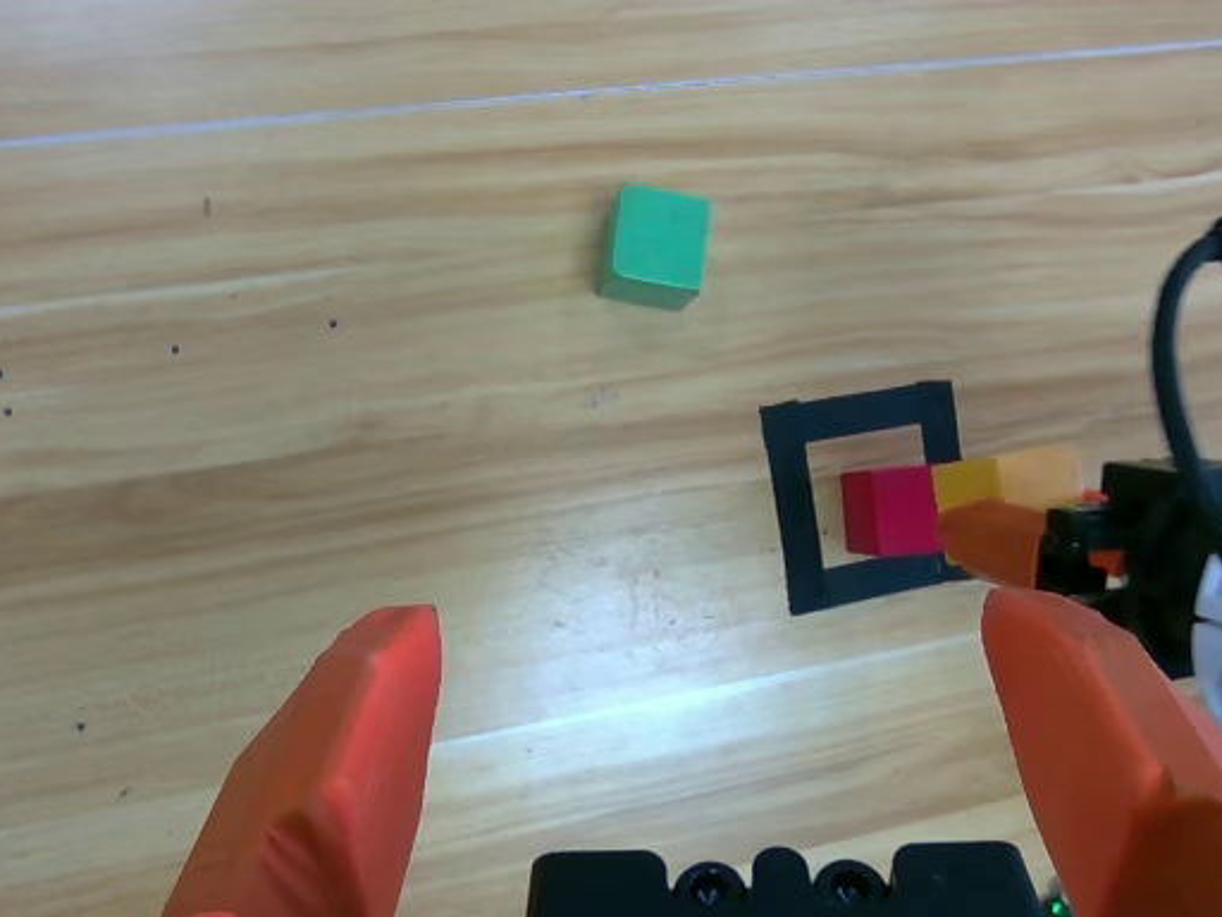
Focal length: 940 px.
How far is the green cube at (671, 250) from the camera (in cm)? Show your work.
Real size ≈ 4.2 cm
Opposite edges: (610, 238), (706, 258)
Apparent size = √((706 - 610)² + (258 - 238)²) = 98 px
Depth = focal length · real size / apparent size = 940 · 4.2 / 98 = 40.3 cm
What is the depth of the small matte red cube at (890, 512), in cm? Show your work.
Real size ≈ 4.0 cm
Opposite edges: (886, 468), (894, 556)
Apparent size = √((894 - 886)² + (556 - 468)²) = 88 px
Depth = focal length · real size / apparent size = 940 · 4.0 / 88 = 42.7 cm
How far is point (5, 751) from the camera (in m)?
0.40
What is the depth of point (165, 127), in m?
0.40
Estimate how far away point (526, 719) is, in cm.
44.2
